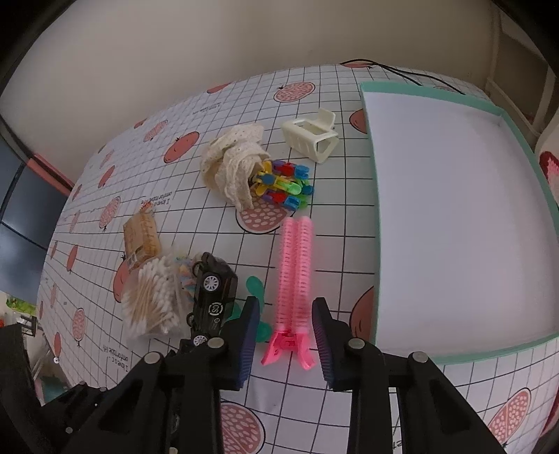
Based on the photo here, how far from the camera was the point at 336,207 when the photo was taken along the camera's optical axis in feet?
0.571

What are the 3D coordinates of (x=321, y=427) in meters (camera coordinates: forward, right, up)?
(0.111, 0.029, -0.129)

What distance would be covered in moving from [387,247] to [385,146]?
107mm

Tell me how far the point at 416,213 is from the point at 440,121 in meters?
0.149

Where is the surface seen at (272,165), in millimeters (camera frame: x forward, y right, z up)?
(166, -7, 66)

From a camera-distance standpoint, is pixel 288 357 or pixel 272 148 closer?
pixel 288 357

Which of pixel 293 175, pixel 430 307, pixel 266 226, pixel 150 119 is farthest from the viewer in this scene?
pixel 150 119

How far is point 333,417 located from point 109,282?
0.309 meters

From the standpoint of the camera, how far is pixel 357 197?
17.2cm

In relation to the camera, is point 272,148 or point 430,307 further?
point 272,148

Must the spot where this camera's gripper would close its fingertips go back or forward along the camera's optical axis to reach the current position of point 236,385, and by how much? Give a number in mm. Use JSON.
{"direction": "back", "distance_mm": 67}

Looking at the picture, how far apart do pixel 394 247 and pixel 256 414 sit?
0.165 meters

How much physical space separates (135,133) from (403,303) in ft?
2.152

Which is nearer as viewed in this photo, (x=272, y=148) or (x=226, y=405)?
(x=226, y=405)

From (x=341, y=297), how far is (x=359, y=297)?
0.013 meters

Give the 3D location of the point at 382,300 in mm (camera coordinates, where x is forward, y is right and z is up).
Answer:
(134, 70, -37)

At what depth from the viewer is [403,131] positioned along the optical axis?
0.179 m

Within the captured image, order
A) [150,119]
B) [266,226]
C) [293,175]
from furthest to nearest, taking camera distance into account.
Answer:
[150,119] > [266,226] > [293,175]

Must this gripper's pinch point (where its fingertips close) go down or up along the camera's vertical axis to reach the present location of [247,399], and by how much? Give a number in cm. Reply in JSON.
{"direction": "down", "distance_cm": 8.1}

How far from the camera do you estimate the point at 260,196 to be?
17.6cm

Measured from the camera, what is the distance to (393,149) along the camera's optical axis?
6.84 inches

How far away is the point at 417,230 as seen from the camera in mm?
142

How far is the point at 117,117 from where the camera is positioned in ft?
1.645

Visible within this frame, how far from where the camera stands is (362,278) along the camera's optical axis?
0.147 m

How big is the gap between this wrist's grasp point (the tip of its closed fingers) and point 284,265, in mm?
27

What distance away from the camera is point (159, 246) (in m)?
0.209

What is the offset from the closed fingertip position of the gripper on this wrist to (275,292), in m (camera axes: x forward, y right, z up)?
(0.031, -0.005, 0.002)
